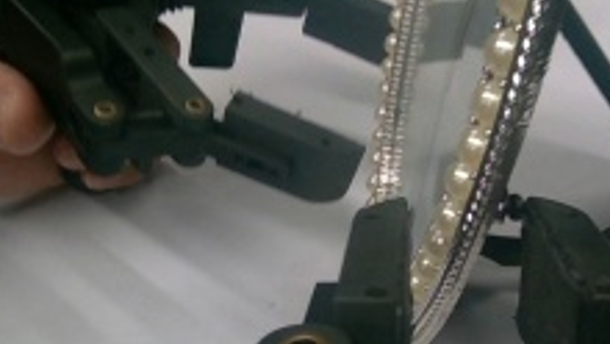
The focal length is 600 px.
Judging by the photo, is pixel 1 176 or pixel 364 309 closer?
pixel 364 309

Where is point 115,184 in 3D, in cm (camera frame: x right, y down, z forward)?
(-7.6, 0.6, 26.3)

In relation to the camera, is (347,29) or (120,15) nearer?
(120,15)

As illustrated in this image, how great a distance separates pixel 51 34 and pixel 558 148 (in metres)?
0.177

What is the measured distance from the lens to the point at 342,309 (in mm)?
73

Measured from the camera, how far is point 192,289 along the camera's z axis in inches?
8.75

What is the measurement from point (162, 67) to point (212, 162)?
0.305 feet

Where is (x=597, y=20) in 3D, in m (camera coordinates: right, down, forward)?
(0.144, -0.075, 0.282)

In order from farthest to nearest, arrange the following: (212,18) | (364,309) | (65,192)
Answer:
1. (65,192)
2. (212,18)
3. (364,309)

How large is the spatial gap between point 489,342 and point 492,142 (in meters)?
0.105

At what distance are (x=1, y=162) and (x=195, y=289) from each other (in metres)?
0.098

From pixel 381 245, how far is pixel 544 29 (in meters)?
0.039

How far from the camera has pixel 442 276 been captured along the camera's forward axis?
97 millimetres

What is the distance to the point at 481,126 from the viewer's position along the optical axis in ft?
0.298

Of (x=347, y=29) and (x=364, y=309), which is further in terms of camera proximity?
(x=347, y=29)

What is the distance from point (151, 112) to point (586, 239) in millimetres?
137

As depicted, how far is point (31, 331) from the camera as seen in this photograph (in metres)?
0.228

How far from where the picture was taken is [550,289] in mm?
79

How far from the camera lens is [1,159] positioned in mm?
259

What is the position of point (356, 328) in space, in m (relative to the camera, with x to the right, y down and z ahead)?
(0.006, 0.019, 0.073)

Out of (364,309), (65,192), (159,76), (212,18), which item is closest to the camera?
(364,309)

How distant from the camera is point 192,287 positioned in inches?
8.79

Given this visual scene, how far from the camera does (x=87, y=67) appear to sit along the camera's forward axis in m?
0.191
